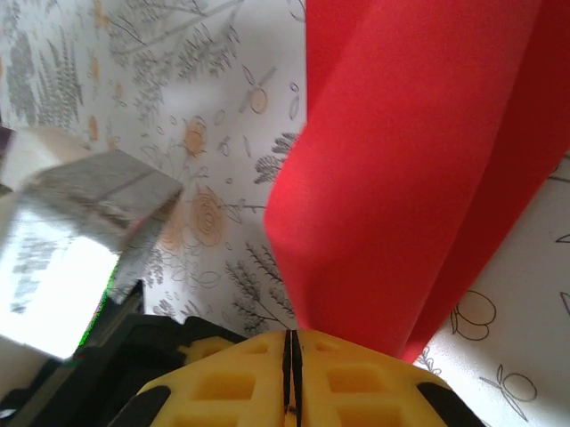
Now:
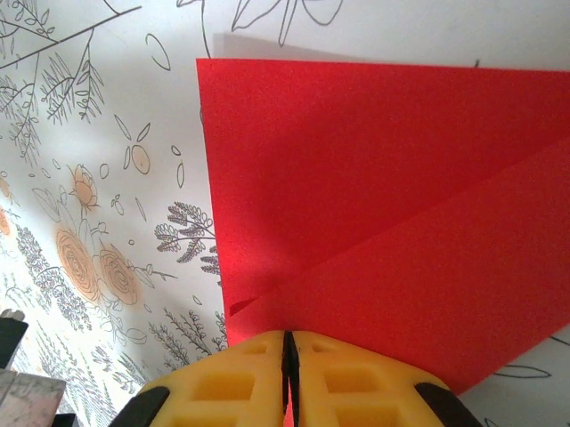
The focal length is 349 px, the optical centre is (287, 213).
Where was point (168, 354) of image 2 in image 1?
[239, 292]
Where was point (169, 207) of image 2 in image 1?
[276, 139]
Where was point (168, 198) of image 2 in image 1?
[277, 131]
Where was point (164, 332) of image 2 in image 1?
[240, 268]
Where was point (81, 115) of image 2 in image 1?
[211, 71]
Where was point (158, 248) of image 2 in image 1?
[255, 181]
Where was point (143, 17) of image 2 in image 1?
out of view
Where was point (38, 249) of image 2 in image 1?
hidden
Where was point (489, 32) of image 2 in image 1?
out of view
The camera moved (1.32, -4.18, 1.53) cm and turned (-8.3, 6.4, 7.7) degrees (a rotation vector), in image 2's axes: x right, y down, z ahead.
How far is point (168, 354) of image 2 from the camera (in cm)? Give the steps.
In image 1: (239, 292)
Lens distortion: small
With the camera's turn undone = (239, 292) rotated by (8.3, -6.4, -7.7) degrees = (208, 250)
Disparity in y = 250 - 354 = -104 px
Pixels from centre = 250 - 213 = 37 px
Depth = (focal length × move down - pixels from centre × move ahead) / disparity = (349 × (-4.18) - 37 × 1.53) / (-104) = (-1458.82 - 56.61) / (-104) = -1515.43 / (-104) = 14.6 cm
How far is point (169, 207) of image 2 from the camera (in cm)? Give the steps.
In image 1: (276, 139)
Lens distortion: small
With the camera's turn undone = (276, 139) rotated by (8.3, -6.4, -7.7) degrees = (221, 88)
Disparity in y = 88 - 207 = -119 px
Pixels from centre = 88 - 213 = -125 px
Depth = (focal length × move down - pixels from centre × move ahead) / disparity = (349 × (-4.18) - (-125) × 1.53) / (-119) = (-1458.82 - (-191.25)) / (-119) = -1267.57 / (-119) = 10.7 cm
